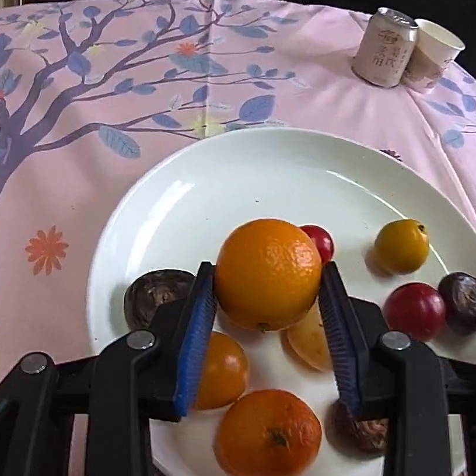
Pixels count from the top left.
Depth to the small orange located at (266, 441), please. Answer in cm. Roughly 11.4 cm from the viewpoint.
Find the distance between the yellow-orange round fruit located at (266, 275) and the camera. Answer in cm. Looks like 10.5 cm.
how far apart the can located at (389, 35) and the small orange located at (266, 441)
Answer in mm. It comes to 407 mm.
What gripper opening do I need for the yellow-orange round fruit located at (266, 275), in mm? It measures about 33 mm.
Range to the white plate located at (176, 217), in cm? Roughly 21.4 cm.
